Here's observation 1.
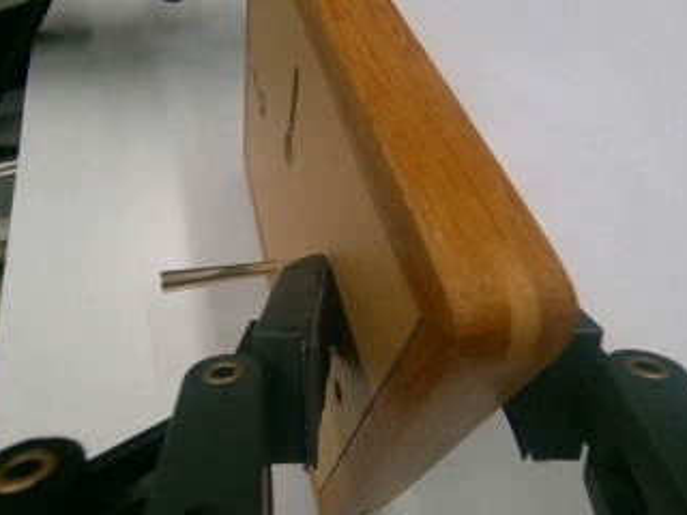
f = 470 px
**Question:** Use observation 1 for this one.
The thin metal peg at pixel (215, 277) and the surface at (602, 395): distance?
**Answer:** 161 mm

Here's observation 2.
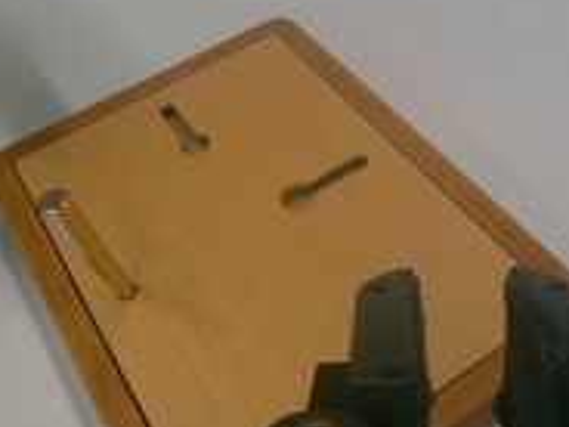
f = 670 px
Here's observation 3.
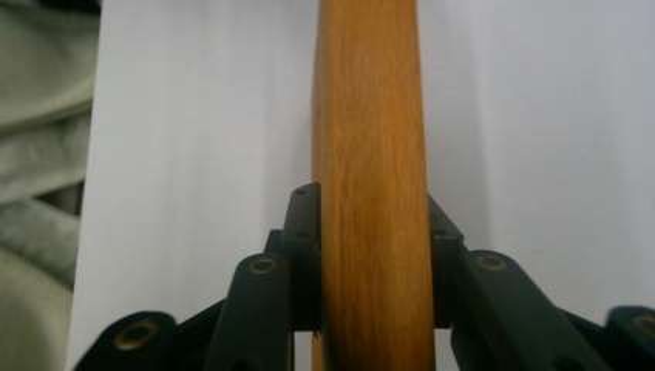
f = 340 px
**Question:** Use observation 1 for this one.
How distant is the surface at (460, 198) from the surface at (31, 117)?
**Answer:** 304 mm

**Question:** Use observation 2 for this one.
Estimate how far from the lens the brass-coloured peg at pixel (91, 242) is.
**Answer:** 215 mm

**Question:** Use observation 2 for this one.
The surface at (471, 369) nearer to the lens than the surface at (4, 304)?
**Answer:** yes

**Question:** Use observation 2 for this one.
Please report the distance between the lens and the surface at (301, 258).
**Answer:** 217 mm

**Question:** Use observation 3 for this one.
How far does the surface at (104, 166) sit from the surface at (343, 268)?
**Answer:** 222 mm

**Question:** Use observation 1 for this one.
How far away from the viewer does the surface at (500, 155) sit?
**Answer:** 243 mm

